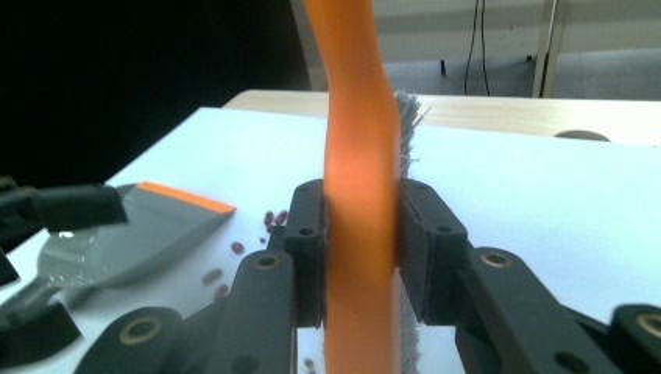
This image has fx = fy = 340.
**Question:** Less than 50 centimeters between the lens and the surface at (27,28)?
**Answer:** No.

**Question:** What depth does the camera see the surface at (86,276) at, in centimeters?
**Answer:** 32.3

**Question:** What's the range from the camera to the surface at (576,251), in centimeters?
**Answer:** 22.8

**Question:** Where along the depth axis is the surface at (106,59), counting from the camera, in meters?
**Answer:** 1.090

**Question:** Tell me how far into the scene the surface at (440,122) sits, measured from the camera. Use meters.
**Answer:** 0.410

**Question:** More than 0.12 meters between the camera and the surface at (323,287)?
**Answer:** No.

